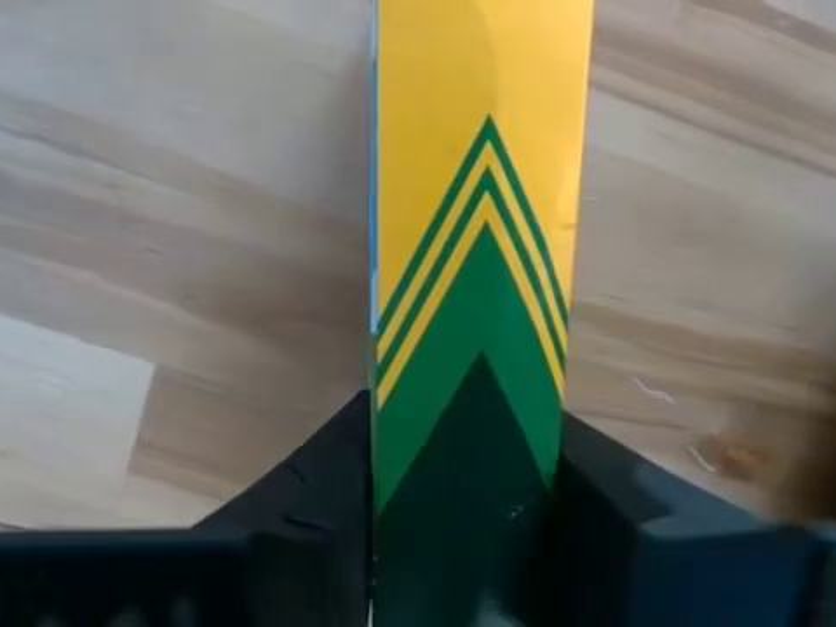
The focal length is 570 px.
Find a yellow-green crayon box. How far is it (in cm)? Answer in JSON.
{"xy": [481, 60], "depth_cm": 6.3}
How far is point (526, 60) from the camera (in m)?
0.063
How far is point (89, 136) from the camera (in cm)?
13.7
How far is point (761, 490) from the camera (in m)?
0.159
